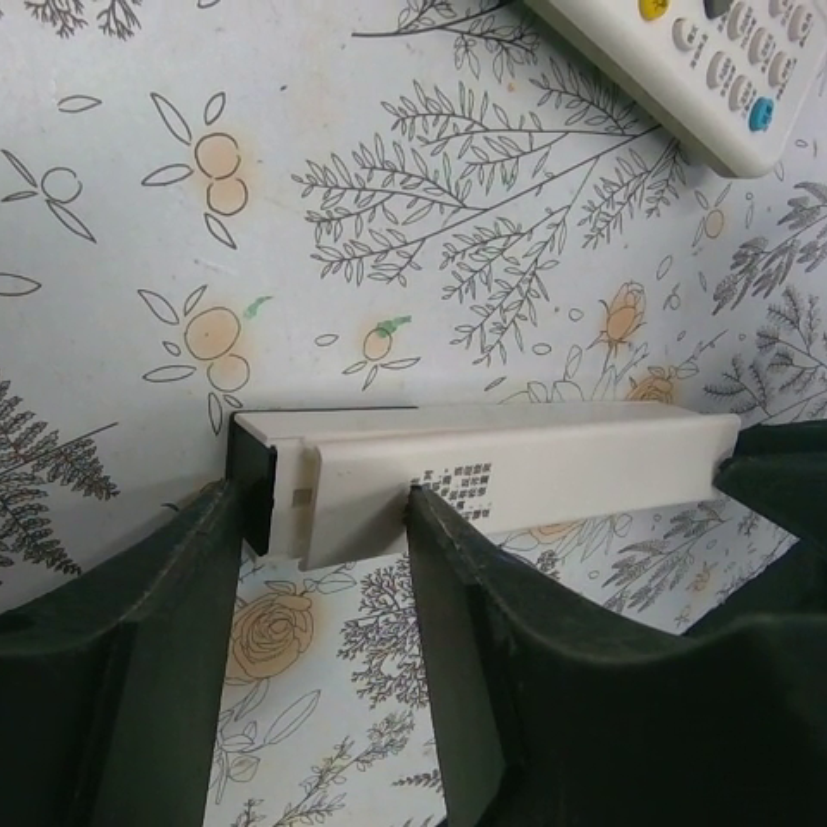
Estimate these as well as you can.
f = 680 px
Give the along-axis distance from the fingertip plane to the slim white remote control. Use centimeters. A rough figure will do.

I'd say 9 centimeters.

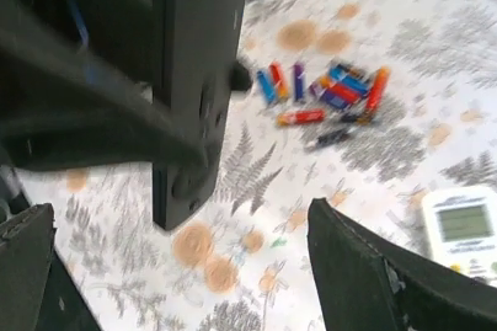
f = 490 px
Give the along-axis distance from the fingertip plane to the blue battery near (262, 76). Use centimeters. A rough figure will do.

I'd say 29 centimeters.

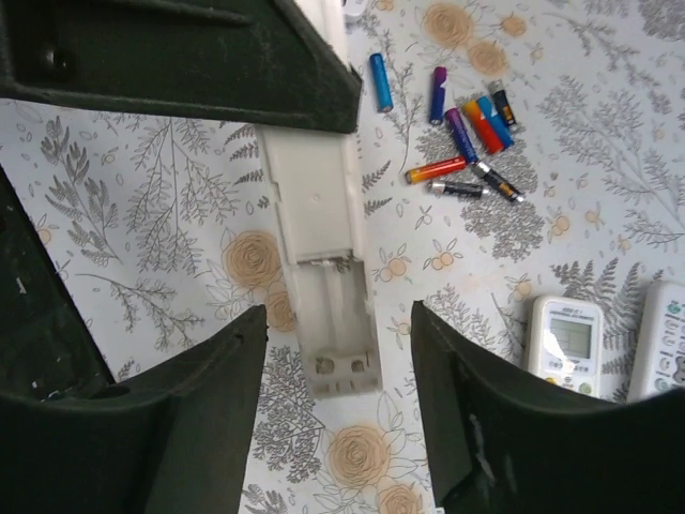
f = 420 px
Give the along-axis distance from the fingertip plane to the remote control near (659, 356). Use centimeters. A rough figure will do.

I'd say 5 centimeters.

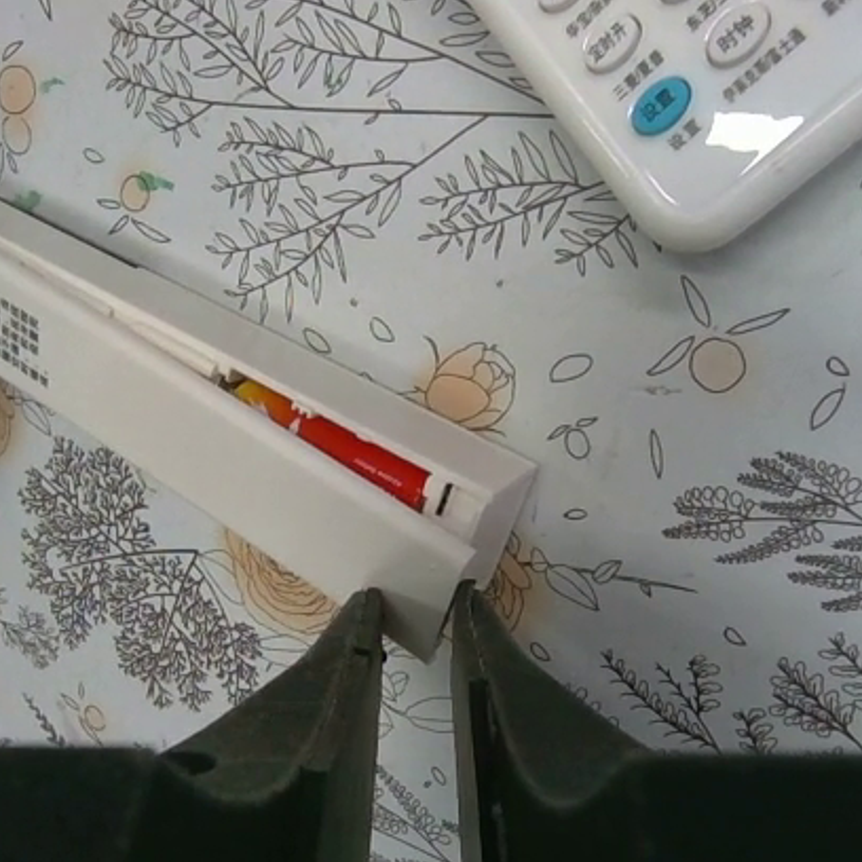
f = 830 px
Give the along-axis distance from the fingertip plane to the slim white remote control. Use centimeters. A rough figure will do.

I'd say 3 centimeters.

